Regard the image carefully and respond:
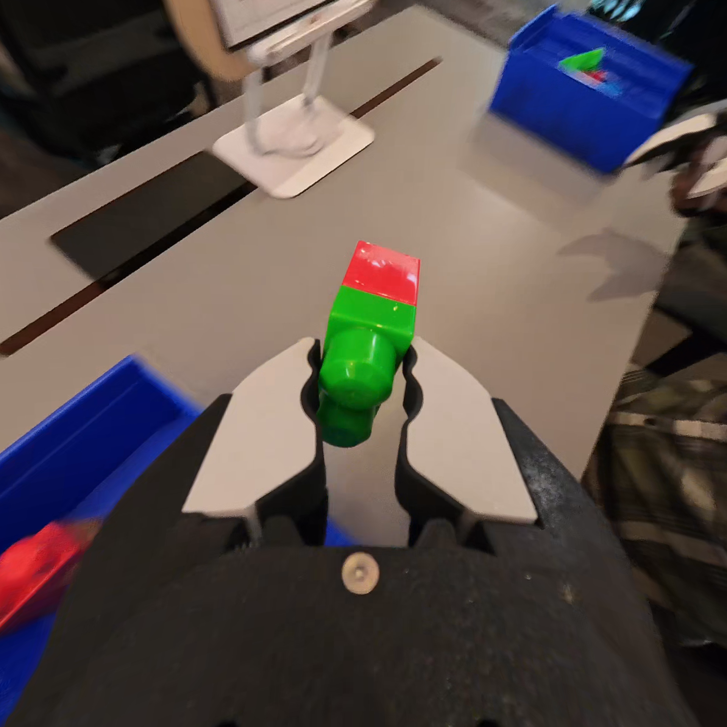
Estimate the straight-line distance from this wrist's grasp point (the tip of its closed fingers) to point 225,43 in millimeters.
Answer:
364

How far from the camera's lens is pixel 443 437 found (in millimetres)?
79

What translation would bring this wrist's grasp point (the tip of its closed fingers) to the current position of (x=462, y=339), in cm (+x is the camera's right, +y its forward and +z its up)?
(13.1, 26.0, 2.2)

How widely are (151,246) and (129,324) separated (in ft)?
0.385

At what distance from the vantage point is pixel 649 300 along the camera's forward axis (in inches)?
18.48

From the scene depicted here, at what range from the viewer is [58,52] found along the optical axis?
0.736m

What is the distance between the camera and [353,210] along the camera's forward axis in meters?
0.466

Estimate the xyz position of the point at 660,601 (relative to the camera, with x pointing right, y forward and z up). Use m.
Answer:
(0.410, 0.422, -0.329)

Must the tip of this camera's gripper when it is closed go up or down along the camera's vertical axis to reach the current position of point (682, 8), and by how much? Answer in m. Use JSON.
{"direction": "up", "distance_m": 1.497}

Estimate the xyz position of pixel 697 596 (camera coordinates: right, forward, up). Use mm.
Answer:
(391, 357, -273)

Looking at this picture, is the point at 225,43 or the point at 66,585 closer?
the point at 66,585

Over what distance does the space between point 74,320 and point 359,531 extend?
39.6 centimetres

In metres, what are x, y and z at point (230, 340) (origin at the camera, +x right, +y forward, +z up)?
(-0.160, 0.365, 0.028)

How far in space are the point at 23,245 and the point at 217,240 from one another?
227 mm

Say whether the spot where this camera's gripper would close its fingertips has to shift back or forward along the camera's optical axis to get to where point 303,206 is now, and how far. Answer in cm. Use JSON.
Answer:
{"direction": "forward", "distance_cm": 31.4}

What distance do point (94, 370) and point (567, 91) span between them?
0.811 metres

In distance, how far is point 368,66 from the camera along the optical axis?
614 mm

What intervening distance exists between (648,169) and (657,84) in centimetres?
38.4

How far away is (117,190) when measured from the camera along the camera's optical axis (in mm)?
427

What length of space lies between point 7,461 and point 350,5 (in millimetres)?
577

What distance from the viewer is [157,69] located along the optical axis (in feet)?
2.958

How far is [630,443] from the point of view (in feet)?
1.458

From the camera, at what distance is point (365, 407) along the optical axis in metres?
0.112

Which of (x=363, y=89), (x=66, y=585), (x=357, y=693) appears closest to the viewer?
(x=357, y=693)

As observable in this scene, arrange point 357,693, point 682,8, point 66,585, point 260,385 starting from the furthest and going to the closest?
point 682,8
point 66,585
point 260,385
point 357,693

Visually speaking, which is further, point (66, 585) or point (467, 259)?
point (467, 259)

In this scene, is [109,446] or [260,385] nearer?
[260,385]
